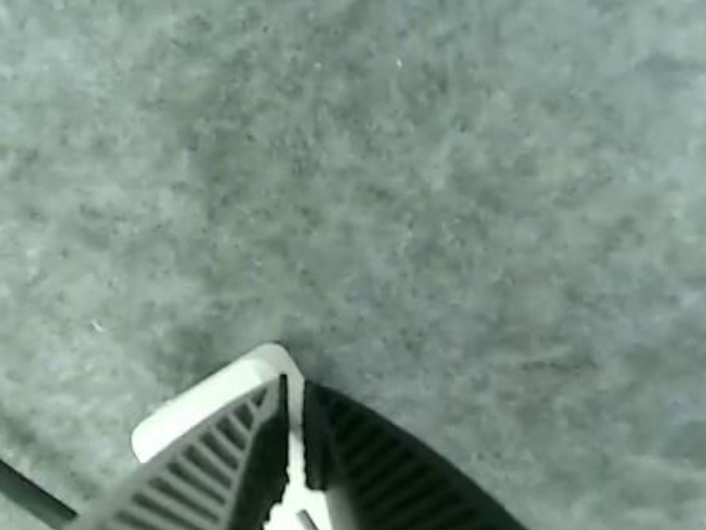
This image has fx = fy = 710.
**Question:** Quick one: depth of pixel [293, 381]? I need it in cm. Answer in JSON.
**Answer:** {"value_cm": 13.8}

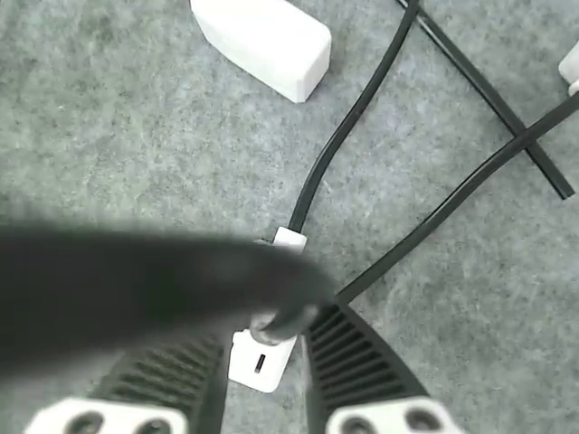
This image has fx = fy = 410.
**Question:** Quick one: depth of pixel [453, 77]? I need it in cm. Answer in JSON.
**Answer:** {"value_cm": 16.7}

